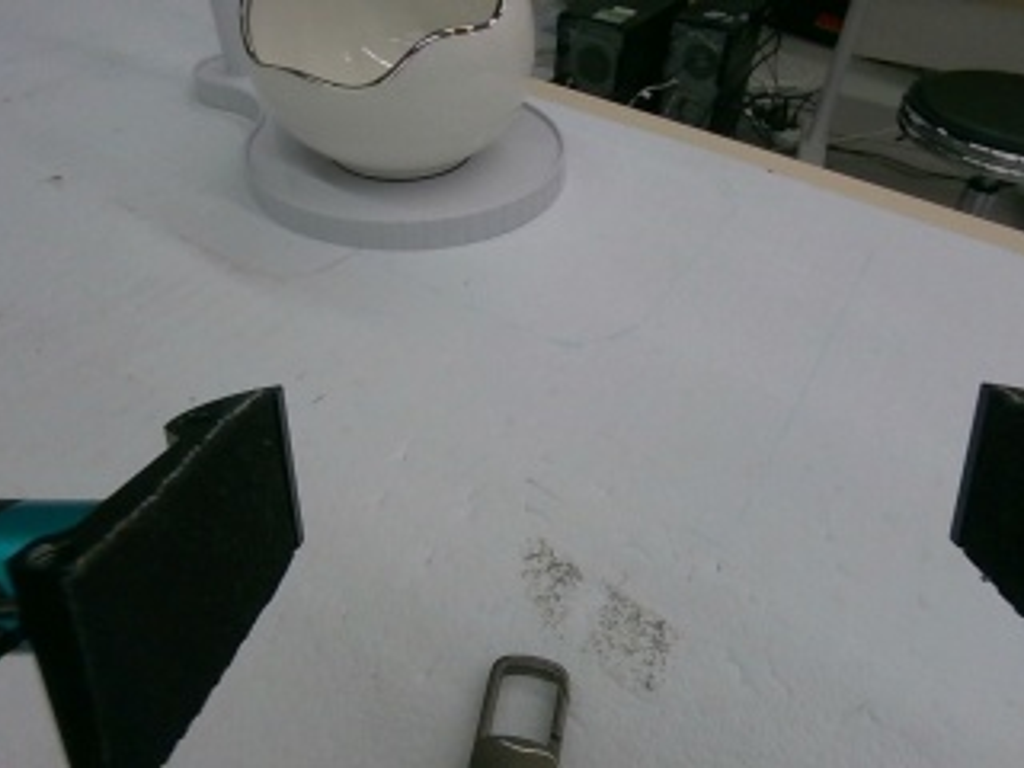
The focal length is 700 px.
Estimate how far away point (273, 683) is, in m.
0.179
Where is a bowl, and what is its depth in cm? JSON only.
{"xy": [388, 78], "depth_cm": 28.0}
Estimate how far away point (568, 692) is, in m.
0.179
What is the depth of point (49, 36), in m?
0.491
